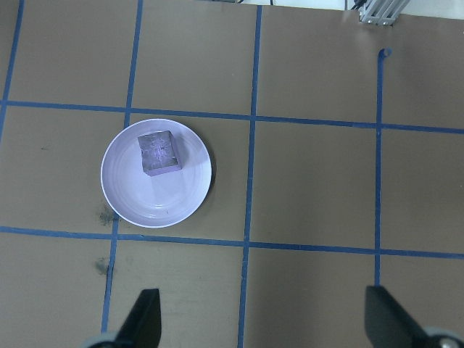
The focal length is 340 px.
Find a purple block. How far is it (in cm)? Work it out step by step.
Position in the image: (160, 155)
Edge pixels: (142, 157), (176, 149)
Apparent span = √((176 - 142)² + (157 - 149)²) = 35 px
True span ≈ 5.8 cm
Distance from the camera = focal length × true span / apparent span = 340 × 5.8 / 35 = 56.3 cm
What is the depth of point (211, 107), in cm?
65.1
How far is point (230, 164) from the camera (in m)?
0.64
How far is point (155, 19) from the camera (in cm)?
67.6
